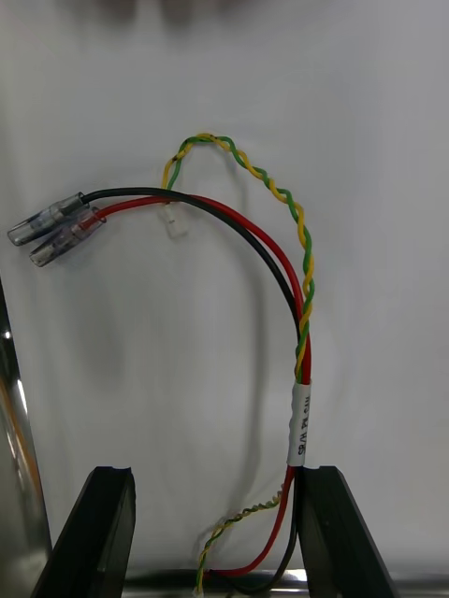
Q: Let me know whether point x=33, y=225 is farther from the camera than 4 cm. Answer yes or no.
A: yes
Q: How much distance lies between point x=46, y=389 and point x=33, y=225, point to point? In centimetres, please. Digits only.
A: 5.4
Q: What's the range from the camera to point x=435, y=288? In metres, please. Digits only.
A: 0.107
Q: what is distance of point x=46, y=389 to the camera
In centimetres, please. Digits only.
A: 12.0
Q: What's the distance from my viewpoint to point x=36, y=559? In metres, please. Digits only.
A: 0.143
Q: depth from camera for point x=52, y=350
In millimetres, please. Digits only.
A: 114
